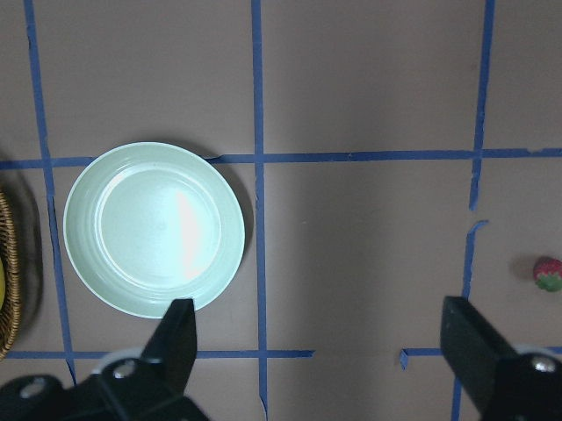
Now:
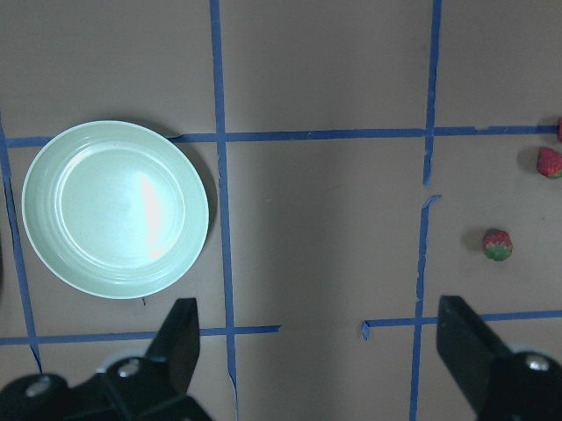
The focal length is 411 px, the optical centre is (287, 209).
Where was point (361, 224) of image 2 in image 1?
[401, 249]
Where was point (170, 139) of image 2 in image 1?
[208, 159]
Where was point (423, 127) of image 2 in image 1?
[471, 149]
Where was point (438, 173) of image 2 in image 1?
[486, 197]
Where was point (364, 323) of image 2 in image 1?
[403, 351]
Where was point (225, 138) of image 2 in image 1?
[263, 159]
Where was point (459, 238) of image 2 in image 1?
[507, 266]
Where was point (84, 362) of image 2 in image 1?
hidden
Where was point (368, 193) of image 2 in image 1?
[410, 217]
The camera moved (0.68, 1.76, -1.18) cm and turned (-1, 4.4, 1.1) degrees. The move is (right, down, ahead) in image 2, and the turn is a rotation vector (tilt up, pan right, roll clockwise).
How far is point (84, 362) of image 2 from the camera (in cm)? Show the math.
Same point in image 1: hidden, so can't triangulate
Depth ≈ 50.7 cm
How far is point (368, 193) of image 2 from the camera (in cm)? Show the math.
Same point in image 1: (410, 217)
Lens distortion: small
Corrected for the turn = (410, 217) rotated by (1, -4.4, -1.1) degrees = (376, 208)
Shift in y = 208 - 193 = 15 px
Pixels from centre = 208 - 209 = -1 px
Depth = (focal length · move down - pixels from centre · move ahead) / shift = (411 · 1.76 - (-1) · (-1.18)) / 15 = (723.36 - 1.18) / 15 = 722.18 / 15 = 48.1 cm
